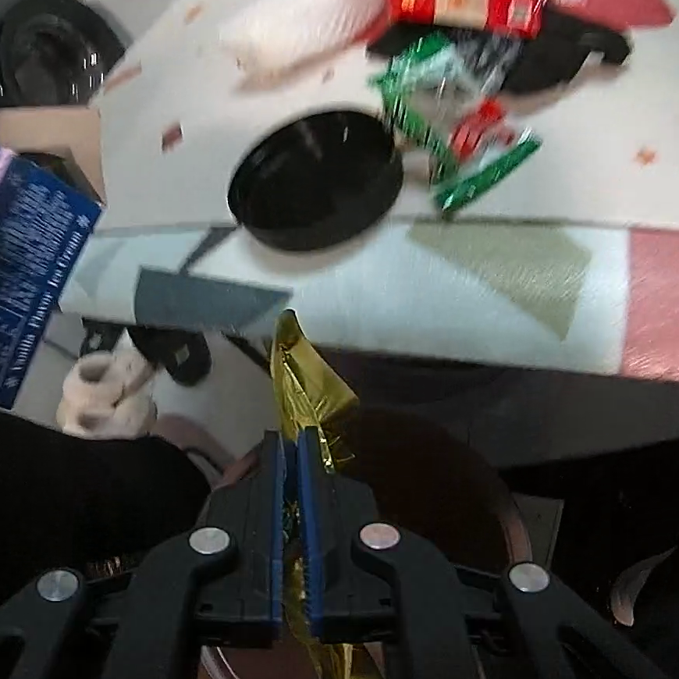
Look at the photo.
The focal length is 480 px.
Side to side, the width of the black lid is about 90 mm.
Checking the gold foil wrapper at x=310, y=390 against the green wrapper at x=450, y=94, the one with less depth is the gold foil wrapper.
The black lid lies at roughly 250 mm from the camera.
